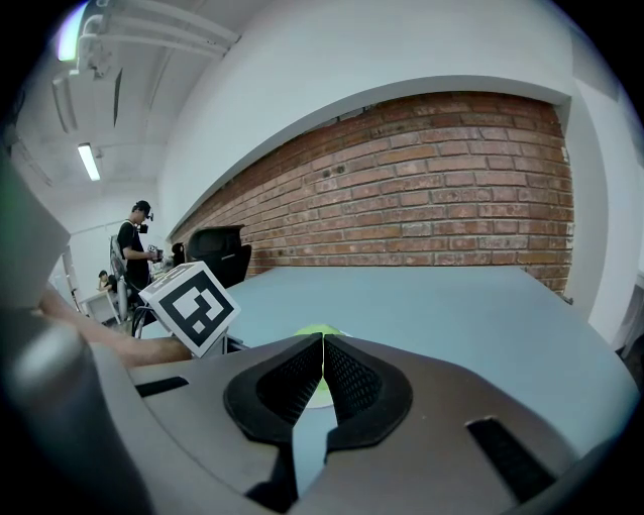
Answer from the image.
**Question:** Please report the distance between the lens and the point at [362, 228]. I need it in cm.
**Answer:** Depth: 62.2 cm.

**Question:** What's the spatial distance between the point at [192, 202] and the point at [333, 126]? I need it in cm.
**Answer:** It comes to 148.4 cm.

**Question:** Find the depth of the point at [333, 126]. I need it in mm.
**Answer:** Maybe 553 mm.

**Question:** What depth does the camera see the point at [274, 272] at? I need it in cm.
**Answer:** It's roughly 81.2 cm from the lens.

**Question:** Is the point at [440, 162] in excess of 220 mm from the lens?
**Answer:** yes

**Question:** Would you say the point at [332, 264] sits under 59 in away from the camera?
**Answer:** yes

